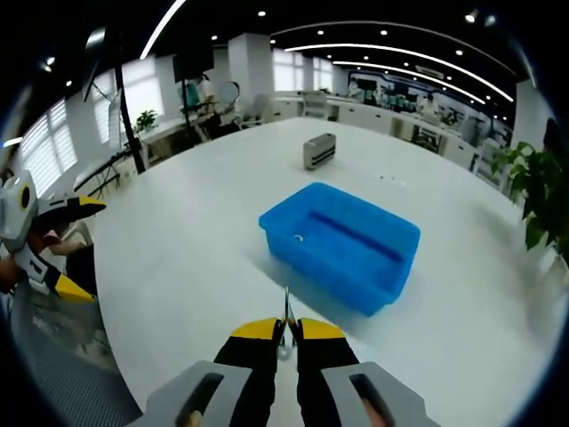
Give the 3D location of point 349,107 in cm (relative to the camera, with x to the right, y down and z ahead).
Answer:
(87.1, -167.2, 210.3)

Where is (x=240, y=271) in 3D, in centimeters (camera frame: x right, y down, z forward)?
(-5.7, 5.3, 22.4)

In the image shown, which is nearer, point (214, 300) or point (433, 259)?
point (214, 300)

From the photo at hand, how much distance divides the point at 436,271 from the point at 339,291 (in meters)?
0.161

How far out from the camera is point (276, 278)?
215mm

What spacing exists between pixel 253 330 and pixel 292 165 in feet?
1.378

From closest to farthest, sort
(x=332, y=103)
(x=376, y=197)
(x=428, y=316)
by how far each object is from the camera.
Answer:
(x=428, y=316) → (x=376, y=197) → (x=332, y=103)

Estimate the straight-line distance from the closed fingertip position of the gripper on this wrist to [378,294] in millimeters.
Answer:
76

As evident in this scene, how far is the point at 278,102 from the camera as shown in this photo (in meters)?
2.853

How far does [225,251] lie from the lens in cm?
24.9

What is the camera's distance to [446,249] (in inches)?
9.06

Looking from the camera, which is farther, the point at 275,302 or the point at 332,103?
the point at 332,103

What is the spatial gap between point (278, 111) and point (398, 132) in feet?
6.940

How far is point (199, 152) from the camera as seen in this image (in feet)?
1.955

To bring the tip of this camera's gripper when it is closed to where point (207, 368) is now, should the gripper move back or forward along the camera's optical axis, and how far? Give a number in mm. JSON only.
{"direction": "back", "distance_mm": 76}

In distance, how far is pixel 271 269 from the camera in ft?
0.738

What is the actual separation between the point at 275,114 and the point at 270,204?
346.4 centimetres

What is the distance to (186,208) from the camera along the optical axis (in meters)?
0.329

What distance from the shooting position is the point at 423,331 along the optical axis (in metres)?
0.146

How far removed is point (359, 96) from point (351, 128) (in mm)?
4887

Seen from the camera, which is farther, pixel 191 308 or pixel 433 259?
pixel 433 259

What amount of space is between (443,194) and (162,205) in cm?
68.0

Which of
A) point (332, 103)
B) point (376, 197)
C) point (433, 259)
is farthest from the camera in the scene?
point (332, 103)

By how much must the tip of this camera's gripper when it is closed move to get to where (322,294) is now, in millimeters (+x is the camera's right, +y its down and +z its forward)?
(36, 11, 72)

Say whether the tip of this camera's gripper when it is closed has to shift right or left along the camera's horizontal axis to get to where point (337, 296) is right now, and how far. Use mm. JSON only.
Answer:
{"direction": "right", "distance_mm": 51}

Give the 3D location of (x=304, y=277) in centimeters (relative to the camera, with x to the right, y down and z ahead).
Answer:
(2.1, 5.8, 21.5)

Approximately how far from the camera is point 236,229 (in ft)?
0.925
